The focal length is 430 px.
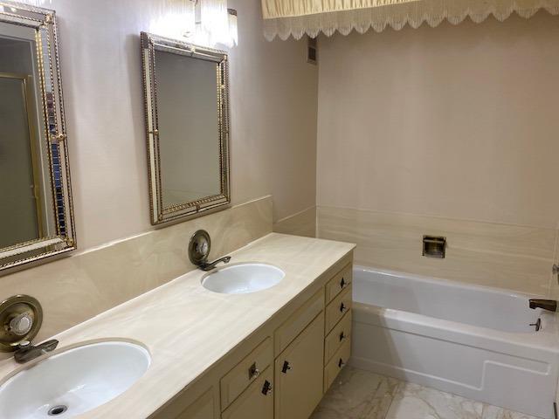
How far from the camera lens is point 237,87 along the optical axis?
2076 mm

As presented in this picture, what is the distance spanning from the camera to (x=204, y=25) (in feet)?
5.55

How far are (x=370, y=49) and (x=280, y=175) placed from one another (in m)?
1.03

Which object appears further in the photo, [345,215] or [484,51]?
[345,215]

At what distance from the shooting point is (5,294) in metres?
1.15

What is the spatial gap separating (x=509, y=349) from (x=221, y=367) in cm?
155

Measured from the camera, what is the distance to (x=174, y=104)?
168 centimetres

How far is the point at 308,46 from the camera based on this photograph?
276cm

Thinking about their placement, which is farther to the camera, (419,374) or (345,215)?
(345,215)

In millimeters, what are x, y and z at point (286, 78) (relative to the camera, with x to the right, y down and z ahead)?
(43, -761, 2529)

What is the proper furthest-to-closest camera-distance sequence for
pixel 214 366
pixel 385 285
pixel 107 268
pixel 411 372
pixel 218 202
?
pixel 385 285, pixel 411 372, pixel 218 202, pixel 107 268, pixel 214 366

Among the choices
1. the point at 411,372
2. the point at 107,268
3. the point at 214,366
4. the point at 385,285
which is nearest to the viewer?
the point at 214,366

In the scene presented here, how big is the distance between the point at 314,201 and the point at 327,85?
2.63 feet

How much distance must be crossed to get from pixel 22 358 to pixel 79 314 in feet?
0.73

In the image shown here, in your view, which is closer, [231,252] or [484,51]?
[231,252]

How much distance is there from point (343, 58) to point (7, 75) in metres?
2.17

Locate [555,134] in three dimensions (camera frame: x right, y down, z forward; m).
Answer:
(1.51, -0.41, 2.38)

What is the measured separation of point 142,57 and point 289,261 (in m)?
1.02

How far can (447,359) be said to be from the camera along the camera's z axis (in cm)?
224

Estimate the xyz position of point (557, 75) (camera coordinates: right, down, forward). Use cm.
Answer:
(149, -72, 233)

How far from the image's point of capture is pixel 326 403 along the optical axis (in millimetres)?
2184

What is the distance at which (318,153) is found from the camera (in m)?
3.05

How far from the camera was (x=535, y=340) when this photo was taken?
6.78 feet
